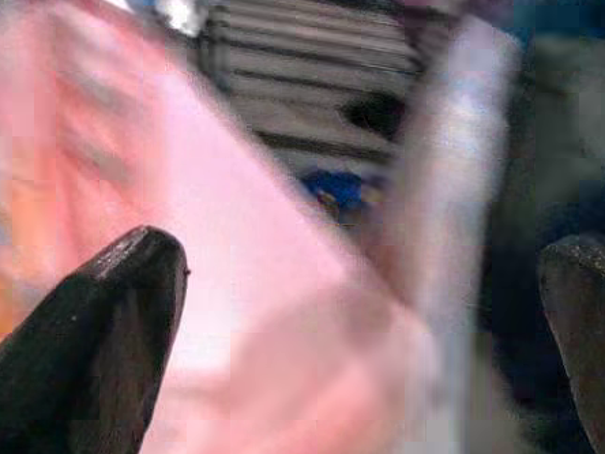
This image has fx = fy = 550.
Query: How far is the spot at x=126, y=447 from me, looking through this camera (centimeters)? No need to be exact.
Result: 8 cm, roughly.
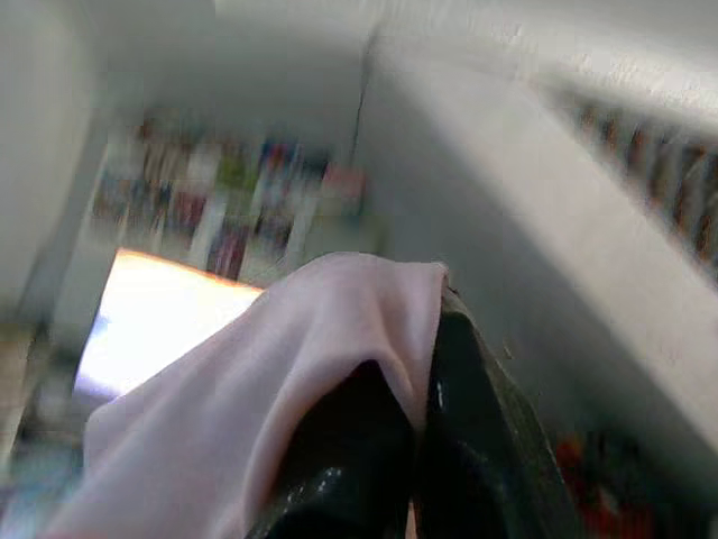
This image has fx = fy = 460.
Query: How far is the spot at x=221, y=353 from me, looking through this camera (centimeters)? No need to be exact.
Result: 9 cm, roughly.
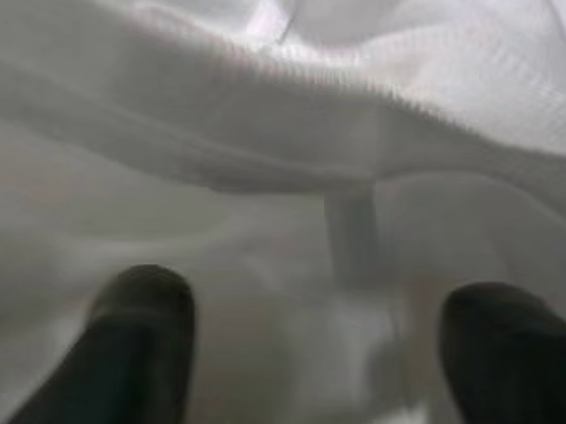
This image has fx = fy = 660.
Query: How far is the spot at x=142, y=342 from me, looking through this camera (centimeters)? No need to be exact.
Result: 7 cm, roughly.
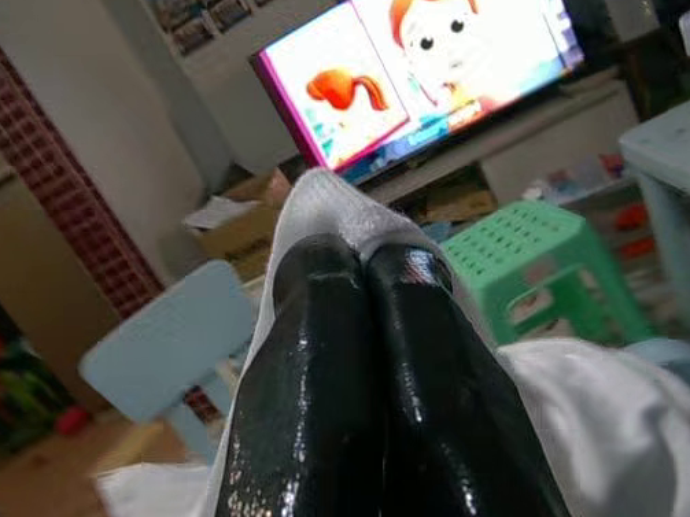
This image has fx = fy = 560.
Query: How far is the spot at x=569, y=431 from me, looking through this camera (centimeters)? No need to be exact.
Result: 29 cm, roughly.
